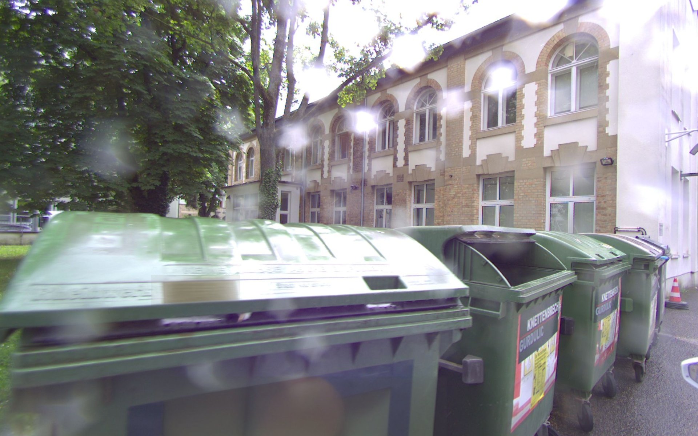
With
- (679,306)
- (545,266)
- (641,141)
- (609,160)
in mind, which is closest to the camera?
(545,266)

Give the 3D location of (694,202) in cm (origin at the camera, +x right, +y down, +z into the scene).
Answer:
(1330, -69, 1390)

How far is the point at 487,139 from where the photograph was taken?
37.7 ft

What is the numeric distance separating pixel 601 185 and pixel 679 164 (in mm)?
4027

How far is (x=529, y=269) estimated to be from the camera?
2.63 metres

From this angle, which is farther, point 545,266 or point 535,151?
point 535,151

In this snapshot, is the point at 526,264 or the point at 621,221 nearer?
the point at 526,264

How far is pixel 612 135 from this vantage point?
29.2 ft

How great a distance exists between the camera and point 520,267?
2670 millimetres

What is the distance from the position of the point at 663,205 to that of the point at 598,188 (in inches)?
65.6

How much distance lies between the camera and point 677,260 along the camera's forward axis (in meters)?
10.6

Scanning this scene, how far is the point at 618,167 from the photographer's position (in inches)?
343

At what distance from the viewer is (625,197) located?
28.2ft

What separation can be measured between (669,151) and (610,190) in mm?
2340

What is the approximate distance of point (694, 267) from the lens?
13427 millimetres

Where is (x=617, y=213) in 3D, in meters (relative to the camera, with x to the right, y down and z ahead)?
(6.48, -0.18, 8.73)

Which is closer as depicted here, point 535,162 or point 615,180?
point 615,180

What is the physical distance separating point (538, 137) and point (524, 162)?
0.76 m

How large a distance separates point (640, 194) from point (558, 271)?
788 cm

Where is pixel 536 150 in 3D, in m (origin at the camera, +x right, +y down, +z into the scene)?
(5.31, -1.95, 10.30)

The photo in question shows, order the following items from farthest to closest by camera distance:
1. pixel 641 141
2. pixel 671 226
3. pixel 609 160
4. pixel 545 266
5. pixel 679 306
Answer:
1. pixel 671 226
2. pixel 609 160
3. pixel 641 141
4. pixel 679 306
5. pixel 545 266

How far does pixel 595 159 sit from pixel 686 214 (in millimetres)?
5389

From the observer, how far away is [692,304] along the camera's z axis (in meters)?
7.57
